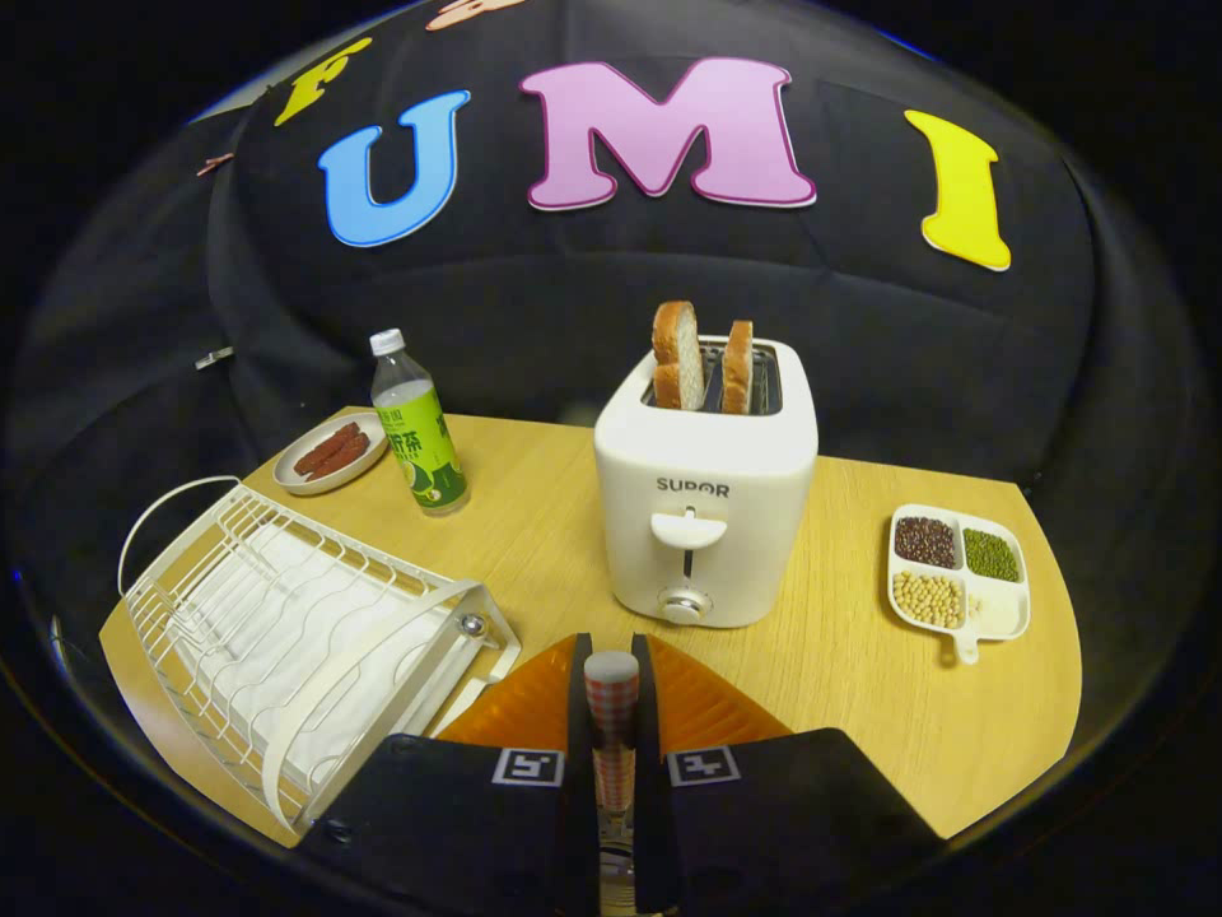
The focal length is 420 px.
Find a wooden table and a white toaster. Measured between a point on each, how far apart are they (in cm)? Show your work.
Wooden table: at (873, 713), depth ≈ 19.2 cm
White toaster: at (702, 497), depth ≈ 20.0 cm
Difference across the image ≈ 21.3 cm
Depth difference = 20.0 − 19.2 = 0.8 cm
Straight-line distance = √(difference across the image² + depth difference²) = √(21.3² + 0.8²) = 21.3 cm
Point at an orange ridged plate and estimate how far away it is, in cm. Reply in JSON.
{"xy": [511, 713], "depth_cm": 8.6}
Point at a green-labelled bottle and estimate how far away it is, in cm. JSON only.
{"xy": [418, 428], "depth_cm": 34.3}
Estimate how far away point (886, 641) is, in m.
0.239
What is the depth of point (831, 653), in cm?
24.2
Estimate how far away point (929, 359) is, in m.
0.420
